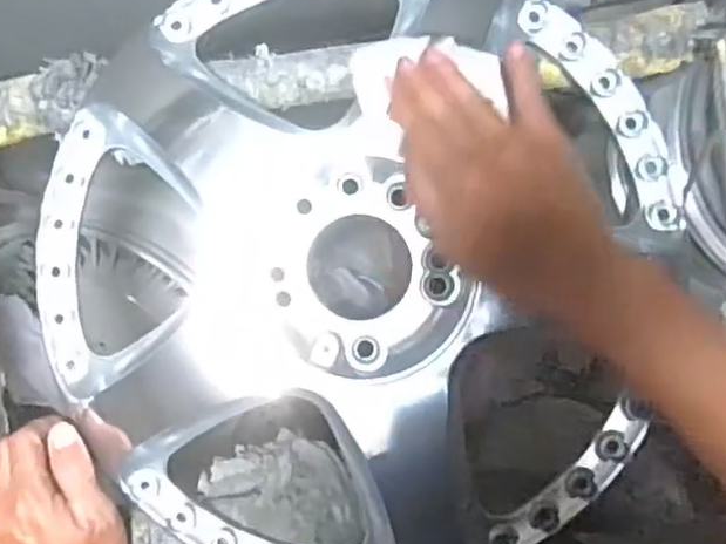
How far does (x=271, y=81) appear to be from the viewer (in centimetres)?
54.8

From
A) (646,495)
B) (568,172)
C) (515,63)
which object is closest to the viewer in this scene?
(568,172)

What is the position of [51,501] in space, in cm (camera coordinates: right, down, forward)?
(-20.0, 14.7, 48.8)

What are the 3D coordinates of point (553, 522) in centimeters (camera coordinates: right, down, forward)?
(12.5, 16.6, 53.0)

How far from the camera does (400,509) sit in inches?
19.57

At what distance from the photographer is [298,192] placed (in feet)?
1.776

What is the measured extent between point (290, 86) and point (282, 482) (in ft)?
0.933

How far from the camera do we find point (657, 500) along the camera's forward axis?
28.92 inches

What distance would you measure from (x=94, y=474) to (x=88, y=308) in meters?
0.429

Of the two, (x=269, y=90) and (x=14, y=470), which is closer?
(x=14, y=470)

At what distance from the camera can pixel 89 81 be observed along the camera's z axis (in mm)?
536

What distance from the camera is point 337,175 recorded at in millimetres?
541

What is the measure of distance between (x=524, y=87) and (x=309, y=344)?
0.716 ft

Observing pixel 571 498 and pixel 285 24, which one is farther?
pixel 285 24

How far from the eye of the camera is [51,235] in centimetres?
52.1

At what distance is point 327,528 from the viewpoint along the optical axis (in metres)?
0.542

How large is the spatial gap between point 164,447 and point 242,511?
2.86 inches

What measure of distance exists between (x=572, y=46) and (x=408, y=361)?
0.240 m

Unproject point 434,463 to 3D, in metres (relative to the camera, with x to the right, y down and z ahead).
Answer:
(0.044, 0.120, 0.494)

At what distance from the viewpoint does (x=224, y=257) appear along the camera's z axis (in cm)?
55.1

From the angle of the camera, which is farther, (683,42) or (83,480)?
(683,42)

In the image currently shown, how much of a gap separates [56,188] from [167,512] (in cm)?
23.5

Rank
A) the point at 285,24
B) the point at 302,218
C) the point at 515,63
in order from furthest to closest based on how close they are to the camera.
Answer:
the point at 285,24 > the point at 302,218 > the point at 515,63
